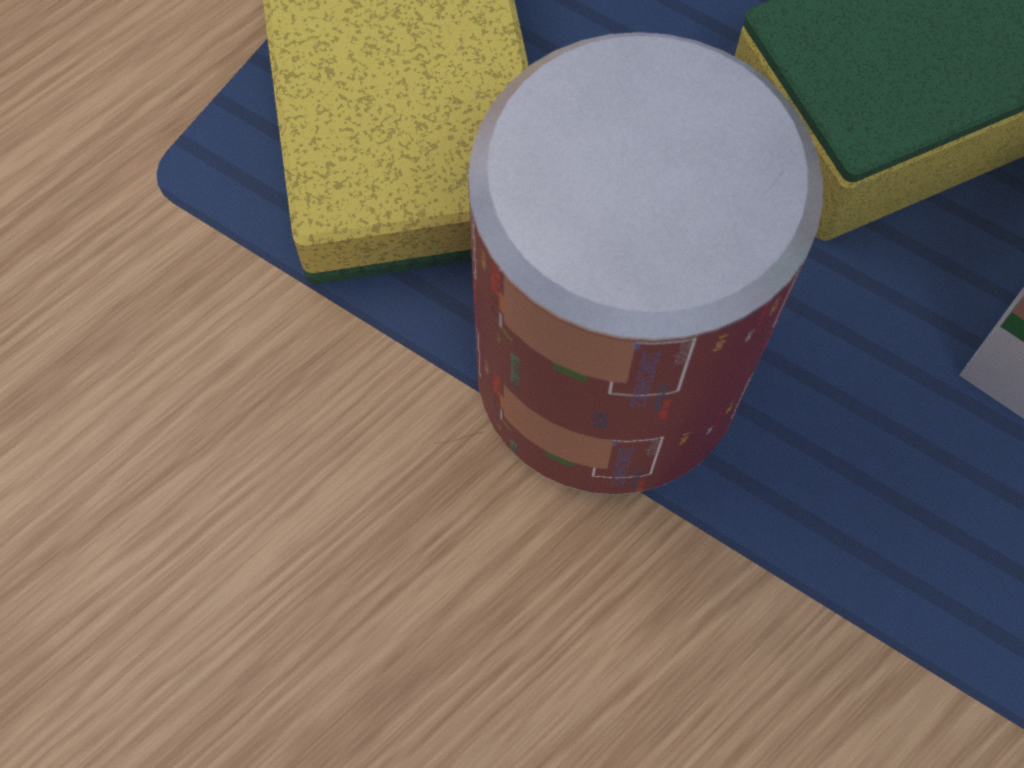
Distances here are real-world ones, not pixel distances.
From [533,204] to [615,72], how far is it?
0.121ft

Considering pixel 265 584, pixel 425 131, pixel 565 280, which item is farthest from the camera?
pixel 425 131

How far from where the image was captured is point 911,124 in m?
0.354

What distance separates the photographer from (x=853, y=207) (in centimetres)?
36.8

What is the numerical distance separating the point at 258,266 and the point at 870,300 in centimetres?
18.0

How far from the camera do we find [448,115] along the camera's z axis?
0.370 meters

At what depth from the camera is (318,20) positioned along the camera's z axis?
1.254 ft

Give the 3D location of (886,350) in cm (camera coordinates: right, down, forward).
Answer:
(10.8, -1.0, 37.1)

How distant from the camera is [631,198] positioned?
264 mm

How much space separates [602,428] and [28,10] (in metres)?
0.246

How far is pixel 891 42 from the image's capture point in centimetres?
36.4

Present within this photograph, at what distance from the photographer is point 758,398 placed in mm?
366

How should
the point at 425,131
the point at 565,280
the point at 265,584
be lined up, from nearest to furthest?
the point at 565,280
the point at 265,584
the point at 425,131

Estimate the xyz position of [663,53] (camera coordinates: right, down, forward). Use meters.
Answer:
(0.032, -0.071, 0.277)

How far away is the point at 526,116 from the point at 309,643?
15.2 cm

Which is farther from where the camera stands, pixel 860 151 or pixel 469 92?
pixel 469 92

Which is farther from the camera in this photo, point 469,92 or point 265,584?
point 469,92

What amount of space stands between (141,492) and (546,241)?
155 mm

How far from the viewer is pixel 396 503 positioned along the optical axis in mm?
353

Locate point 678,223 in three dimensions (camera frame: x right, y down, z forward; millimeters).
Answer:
(34, -32, 261)

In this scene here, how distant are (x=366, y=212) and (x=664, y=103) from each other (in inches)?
4.42

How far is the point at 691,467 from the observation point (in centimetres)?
35.0
